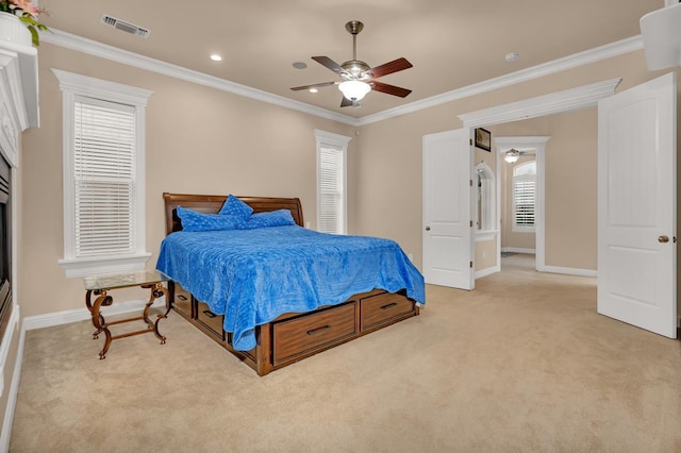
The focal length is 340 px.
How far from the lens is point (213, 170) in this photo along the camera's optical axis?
178 inches

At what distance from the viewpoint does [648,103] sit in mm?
3156

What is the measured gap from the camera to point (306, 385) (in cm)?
219

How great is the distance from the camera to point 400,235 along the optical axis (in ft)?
19.1

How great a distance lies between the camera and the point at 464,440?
1667mm

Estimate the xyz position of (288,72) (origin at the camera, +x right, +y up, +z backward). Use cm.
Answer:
(-66, 196, -427)

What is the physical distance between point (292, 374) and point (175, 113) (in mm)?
3517

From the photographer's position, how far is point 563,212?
6.56 metres

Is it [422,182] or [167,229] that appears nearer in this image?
[167,229]

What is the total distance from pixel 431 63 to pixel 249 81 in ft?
7.83

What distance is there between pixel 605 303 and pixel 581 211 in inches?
135

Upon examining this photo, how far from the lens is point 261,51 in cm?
372

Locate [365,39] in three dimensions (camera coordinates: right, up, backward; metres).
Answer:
(0.26, 1.91, -3.44)

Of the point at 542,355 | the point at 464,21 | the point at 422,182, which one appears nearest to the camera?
the point at 542,355

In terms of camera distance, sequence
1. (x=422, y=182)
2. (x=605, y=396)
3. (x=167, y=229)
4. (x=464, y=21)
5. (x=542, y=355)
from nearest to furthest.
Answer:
(x=605, y=396), (x=542, y=355), (x=464, y=21), (x=167, y=229), (x=422, y=182)

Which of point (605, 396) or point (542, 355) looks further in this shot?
point (542, 355)

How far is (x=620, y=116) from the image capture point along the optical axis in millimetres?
3395

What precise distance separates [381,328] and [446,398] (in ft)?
3.95

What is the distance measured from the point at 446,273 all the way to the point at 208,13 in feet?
14.4

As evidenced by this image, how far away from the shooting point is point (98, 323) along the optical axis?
263 cm

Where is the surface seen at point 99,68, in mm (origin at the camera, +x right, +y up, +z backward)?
(-2616, 1715, -3641)

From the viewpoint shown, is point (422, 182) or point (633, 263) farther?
point (422, 182)

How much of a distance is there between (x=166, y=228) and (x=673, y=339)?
525cm
